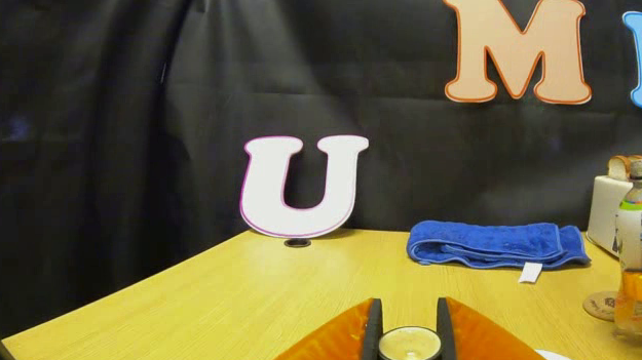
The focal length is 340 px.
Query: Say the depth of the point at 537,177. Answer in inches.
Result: 27.7 in
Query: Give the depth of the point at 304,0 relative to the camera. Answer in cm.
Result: 84.4 cm
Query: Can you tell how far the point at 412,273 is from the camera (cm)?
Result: 53.6 cm
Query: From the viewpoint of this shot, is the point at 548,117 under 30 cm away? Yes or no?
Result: No
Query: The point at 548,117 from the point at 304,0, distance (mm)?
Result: 785 mm
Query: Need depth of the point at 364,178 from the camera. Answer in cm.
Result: 88.7 cm
